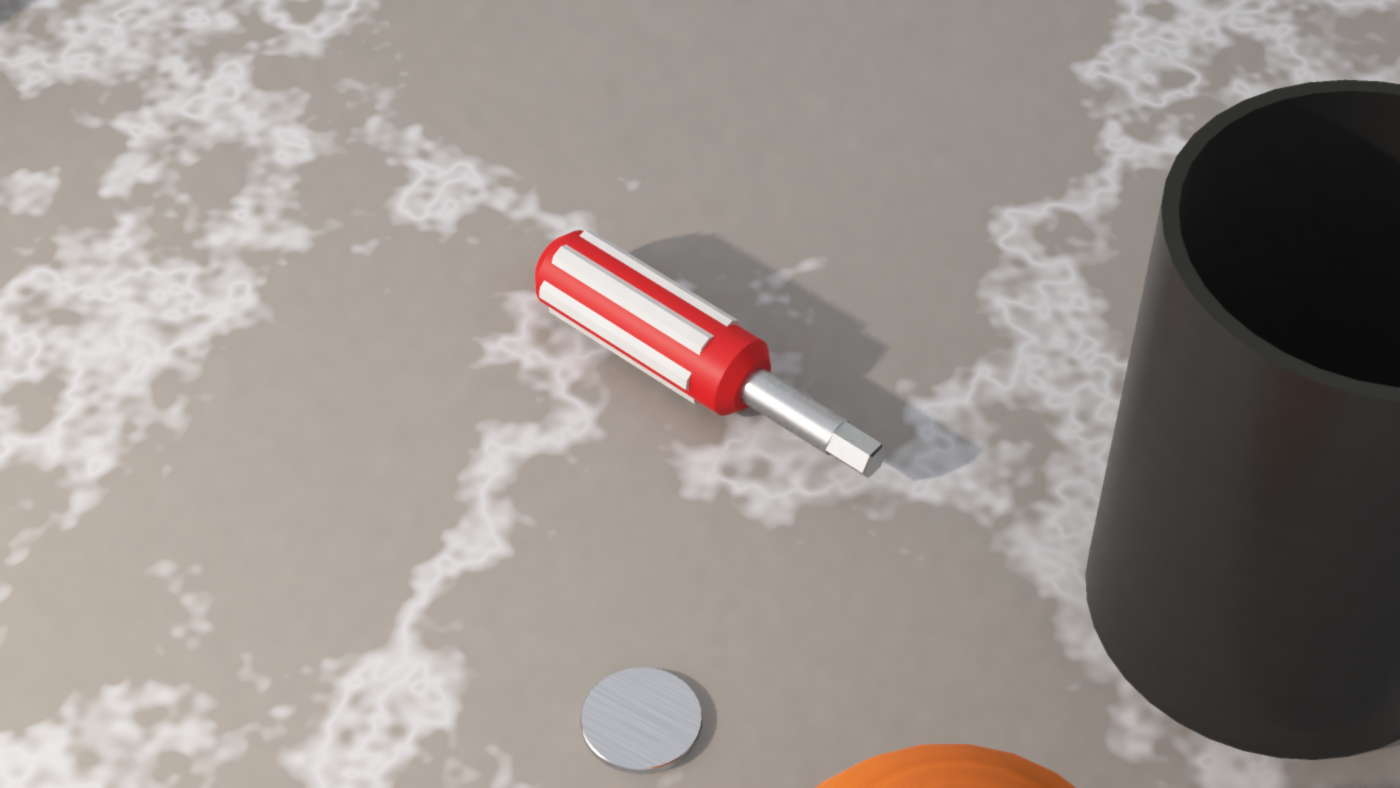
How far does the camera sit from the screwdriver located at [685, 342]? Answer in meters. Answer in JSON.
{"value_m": 0.526}

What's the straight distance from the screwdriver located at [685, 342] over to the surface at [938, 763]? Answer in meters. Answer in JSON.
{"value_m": 0.145}

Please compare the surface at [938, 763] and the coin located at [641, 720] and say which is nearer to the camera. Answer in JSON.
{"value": "surface at [938, 763]"}

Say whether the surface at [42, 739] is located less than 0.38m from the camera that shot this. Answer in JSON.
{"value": false}

